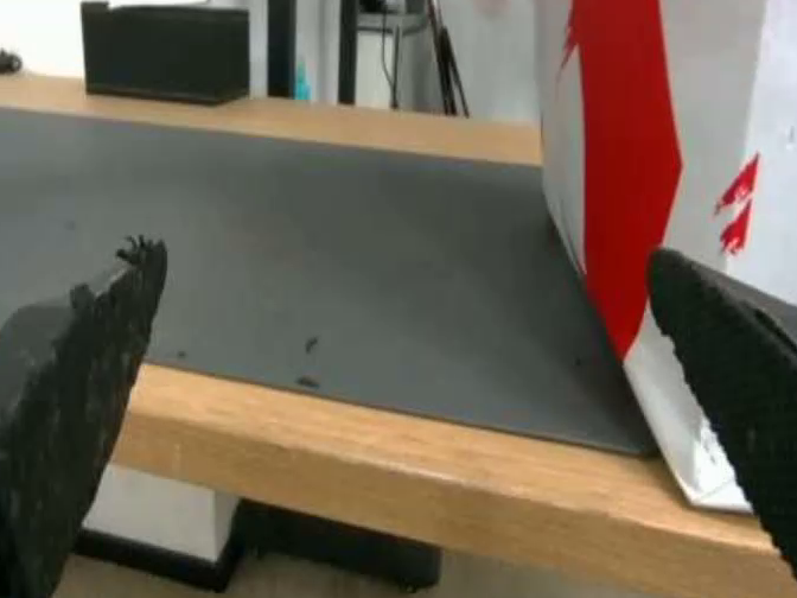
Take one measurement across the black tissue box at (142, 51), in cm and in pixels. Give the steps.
True size ≈ 22.9 cm
Edge pixels: (83, 50), (249, 54)
Size in the image = √((249 - 83)² + (54 - 50)²) = 166 px
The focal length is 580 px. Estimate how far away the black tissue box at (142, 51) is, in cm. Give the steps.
Depth = focal length × true size / size in the image = 580 × 22.9 / 166 = 80.0 cm
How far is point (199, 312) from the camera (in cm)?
30.9
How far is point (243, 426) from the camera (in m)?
0.243
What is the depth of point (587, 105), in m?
0.244
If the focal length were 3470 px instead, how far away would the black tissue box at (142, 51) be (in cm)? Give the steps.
Depth = focal length × true size / size in the image = 3470 × 22.9 / 166 = 478.7 cm
